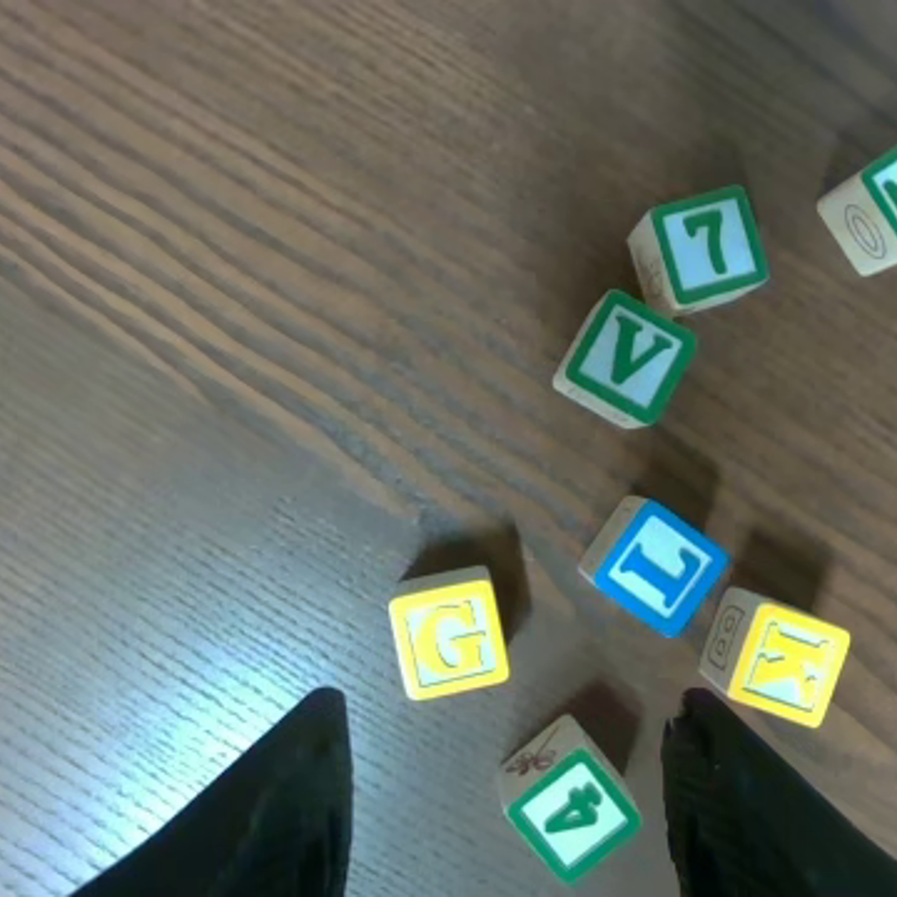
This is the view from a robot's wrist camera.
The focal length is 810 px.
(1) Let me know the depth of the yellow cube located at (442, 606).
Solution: 23.0 centimeters
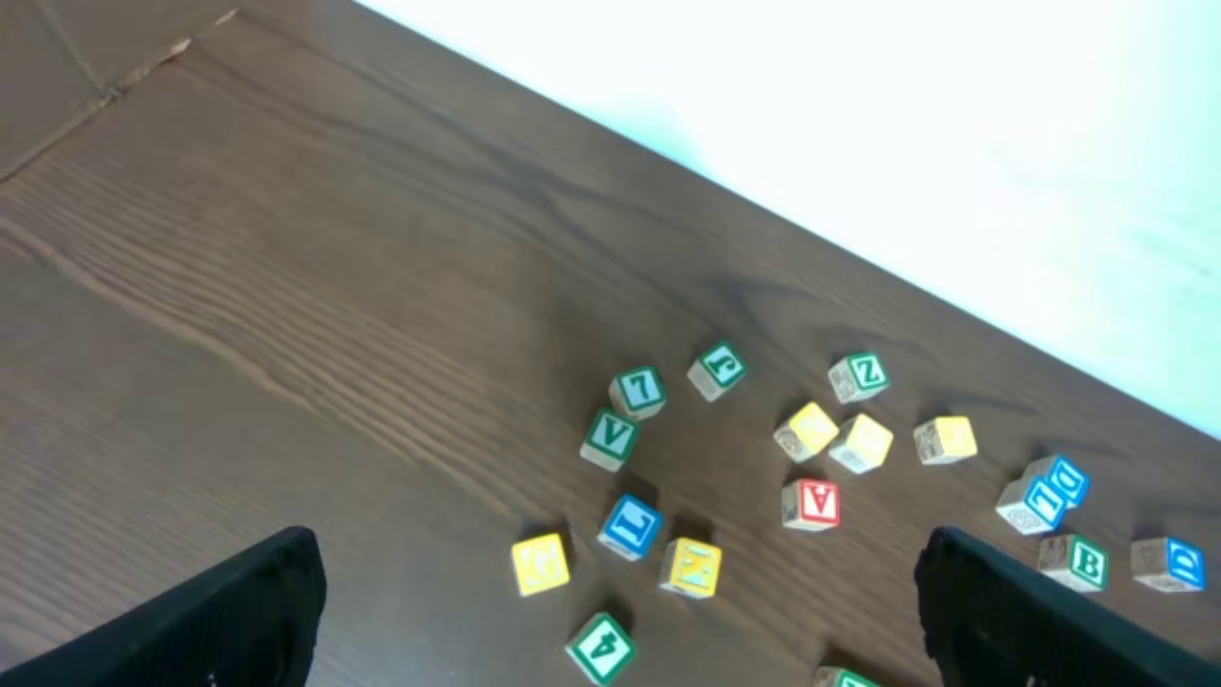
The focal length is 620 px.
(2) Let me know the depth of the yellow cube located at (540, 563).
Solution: 38.2 centimeters
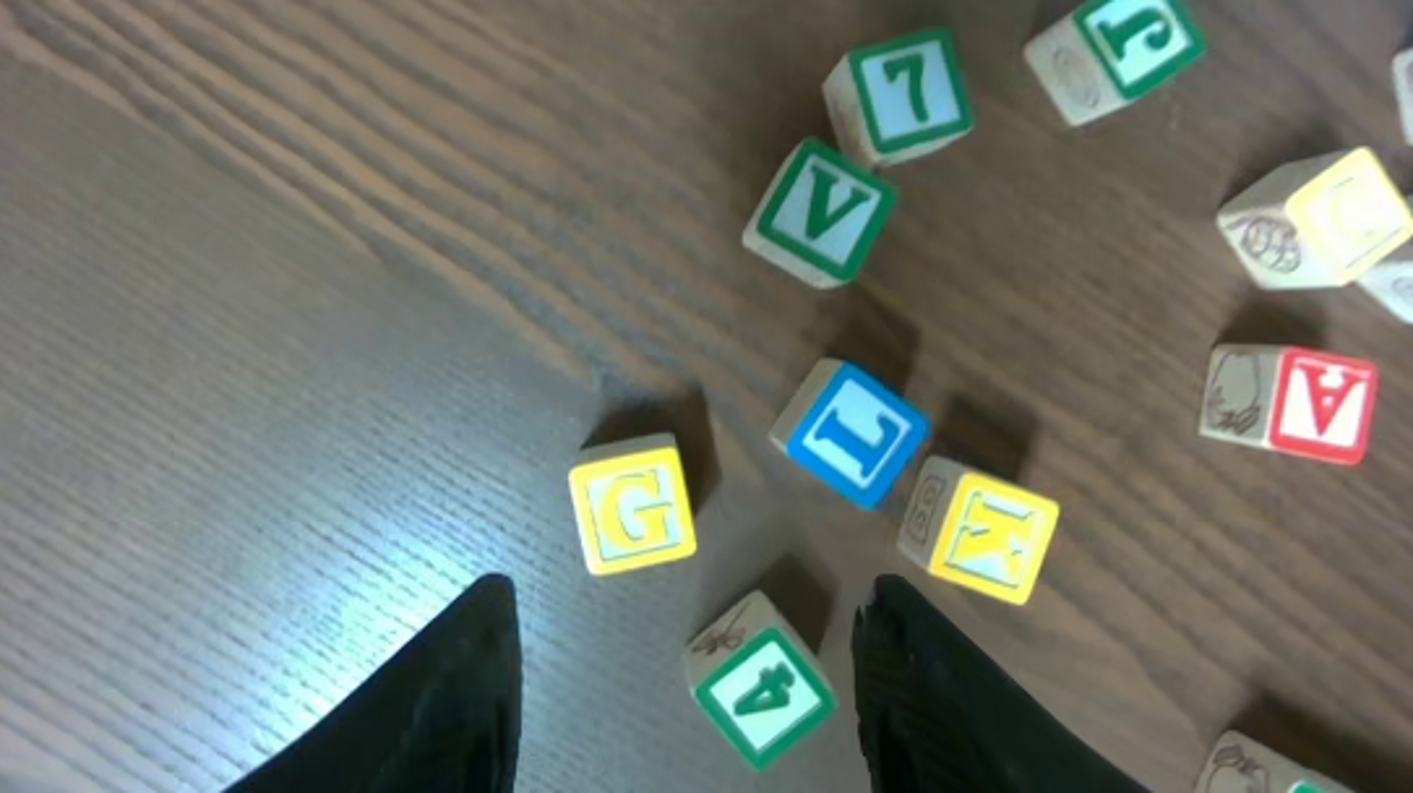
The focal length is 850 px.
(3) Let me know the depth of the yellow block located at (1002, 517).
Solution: 23.2 centimeters
